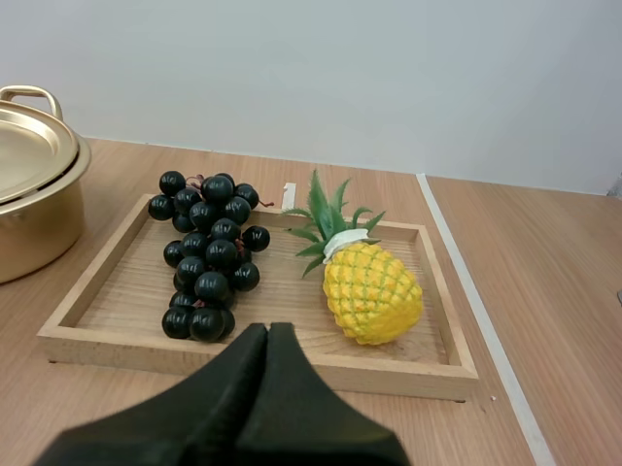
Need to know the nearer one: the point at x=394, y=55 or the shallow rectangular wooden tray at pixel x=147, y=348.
The shallow rectangular wooden tray at pixel x=147, y=348 is closer.
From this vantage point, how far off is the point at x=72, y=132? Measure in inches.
About 12.2 in.
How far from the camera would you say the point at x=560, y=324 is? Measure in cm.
Depth: 30.0 cm.
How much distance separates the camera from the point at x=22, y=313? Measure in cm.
Roughly 25.1 cm.
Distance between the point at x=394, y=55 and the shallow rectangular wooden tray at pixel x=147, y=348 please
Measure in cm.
I get 36.8 cm.
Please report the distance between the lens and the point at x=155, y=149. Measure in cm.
Maybe 46.3 cm.
